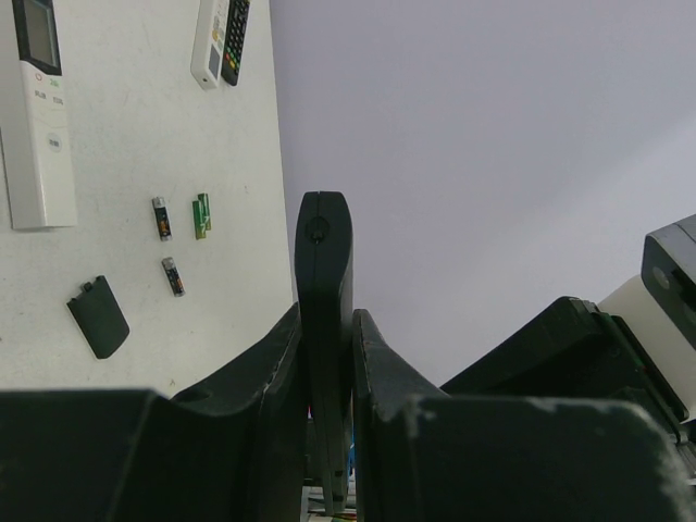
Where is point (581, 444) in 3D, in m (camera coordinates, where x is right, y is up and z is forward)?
(0.017, -0.013, 0.031)

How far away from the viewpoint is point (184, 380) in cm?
44.7

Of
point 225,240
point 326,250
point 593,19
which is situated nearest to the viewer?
point 326,250

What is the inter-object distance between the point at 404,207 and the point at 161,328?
1.705 feet

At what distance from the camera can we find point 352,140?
813 mm

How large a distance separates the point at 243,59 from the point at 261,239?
0.278m

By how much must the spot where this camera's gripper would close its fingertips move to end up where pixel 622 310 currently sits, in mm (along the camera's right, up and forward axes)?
(129, -3, 41)

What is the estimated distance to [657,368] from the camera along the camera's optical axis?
0.574ft

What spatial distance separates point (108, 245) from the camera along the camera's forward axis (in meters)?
0.348

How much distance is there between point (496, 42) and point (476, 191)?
0.869ft

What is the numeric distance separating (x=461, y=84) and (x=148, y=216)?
612 mm

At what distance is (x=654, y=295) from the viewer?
6.93 inches

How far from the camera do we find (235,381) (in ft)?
0.270

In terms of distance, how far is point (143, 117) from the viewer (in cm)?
40.2

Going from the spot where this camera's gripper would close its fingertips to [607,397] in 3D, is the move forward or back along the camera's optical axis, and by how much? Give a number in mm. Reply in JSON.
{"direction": "forward", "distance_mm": 25}

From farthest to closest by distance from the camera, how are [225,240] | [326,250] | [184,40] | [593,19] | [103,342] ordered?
[593,19] > [225,240] > [184,40] > [103,342] > [326,250]

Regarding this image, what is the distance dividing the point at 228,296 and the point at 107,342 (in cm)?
23.2

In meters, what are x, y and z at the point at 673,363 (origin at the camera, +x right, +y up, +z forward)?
(0.132, -0.039, 0.170)

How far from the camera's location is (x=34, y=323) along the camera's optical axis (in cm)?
27.7

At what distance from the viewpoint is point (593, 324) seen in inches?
7.20

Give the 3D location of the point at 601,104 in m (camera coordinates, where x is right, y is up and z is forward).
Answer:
(0.448, 0.282, 0.740)

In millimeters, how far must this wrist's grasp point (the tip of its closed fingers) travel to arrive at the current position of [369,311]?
695

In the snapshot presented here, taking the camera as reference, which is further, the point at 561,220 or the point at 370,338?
the point at 561,220

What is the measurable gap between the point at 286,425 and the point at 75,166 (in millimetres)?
320

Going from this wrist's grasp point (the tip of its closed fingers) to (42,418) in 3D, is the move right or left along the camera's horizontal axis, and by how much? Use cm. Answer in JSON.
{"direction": "left", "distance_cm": 1.8}

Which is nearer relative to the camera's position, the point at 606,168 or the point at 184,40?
the point at 184,40

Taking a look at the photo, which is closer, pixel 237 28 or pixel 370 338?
pixel 370 338
